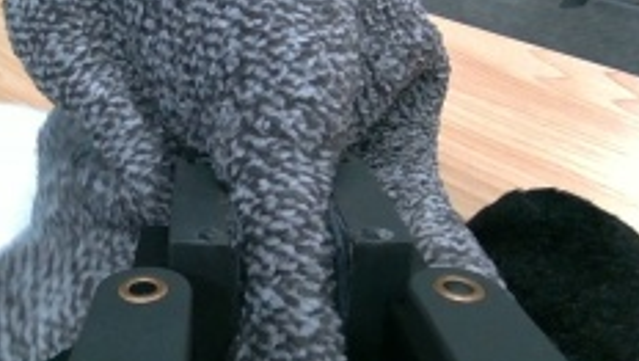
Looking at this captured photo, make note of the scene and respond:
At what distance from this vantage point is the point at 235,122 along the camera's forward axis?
84mm

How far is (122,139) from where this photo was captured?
0.090 meters

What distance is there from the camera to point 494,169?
1.026 feet

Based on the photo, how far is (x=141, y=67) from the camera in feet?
0.290

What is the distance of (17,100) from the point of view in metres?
0.351

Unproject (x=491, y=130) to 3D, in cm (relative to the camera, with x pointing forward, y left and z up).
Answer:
(32.9, -8.7, 2.6)

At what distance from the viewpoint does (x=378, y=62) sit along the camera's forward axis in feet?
0.355

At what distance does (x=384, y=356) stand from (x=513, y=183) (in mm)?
242

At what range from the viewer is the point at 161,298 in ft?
0.219

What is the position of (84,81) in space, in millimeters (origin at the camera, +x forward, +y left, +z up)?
(89, 37, 15)

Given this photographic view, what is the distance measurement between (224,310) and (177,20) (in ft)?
0.137

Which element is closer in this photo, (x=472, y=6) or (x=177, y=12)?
(x=177, y=12)

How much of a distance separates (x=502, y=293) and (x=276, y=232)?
0.092 feet

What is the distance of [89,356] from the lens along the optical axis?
0.057 metres

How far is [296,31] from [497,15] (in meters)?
1.486

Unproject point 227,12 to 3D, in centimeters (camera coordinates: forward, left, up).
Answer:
(8.3, 1.3, 2.4)

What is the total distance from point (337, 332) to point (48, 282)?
46mm

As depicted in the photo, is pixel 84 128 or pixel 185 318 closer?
pixel 185 318

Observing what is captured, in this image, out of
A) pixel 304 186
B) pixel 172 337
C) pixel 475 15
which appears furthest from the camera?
pixel 475 15

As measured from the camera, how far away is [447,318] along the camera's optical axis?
0.069 m

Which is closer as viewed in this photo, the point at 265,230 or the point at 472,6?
the point at 265,230

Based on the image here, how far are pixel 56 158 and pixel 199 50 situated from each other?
0.113 feet

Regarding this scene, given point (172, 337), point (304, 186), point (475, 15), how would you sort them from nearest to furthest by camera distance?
point (172, 337), point (304, 186), point (475, 15)
